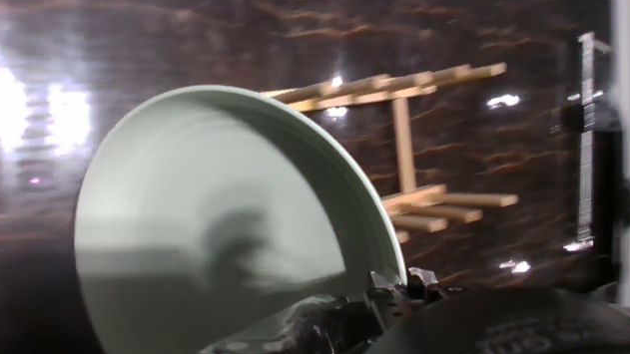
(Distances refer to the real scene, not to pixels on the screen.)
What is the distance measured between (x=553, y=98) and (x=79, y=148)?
57.4 cm

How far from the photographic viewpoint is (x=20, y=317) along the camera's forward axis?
0.30m

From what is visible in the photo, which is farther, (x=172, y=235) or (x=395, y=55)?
(x=395, y=55)

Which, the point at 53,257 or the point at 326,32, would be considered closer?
the point at 53,257

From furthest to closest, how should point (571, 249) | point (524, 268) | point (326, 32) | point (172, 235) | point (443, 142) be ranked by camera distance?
point (571, 249) > point (524, 268) > point (443, 142) > point (326, 32) > point (172, 235)

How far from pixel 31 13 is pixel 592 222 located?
0.72 meters

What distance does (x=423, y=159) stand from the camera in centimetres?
48.8

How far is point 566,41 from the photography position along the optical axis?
2.041 ft

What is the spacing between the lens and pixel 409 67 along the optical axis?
0.47m

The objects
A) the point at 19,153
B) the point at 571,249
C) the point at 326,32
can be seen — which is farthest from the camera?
the point at 571,249

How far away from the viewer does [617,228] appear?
684mm

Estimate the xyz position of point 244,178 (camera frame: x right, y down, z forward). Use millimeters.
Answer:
(-36, 1, 228)

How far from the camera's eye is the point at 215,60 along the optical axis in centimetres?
36.8

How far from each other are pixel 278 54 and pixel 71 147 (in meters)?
0.18

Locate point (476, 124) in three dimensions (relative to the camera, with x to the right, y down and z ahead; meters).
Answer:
(0.190, -0.062, 0.531)

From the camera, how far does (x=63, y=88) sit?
0.31 m

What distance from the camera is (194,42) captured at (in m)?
0.36

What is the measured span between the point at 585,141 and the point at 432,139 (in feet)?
0.96

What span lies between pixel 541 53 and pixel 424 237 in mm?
307

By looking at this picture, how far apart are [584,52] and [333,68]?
1.382ft

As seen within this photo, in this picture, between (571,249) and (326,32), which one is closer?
(326,32)

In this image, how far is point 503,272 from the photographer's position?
1.842ft

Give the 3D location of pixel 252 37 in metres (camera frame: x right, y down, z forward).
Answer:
(-0.053, -0.118, 0.383)
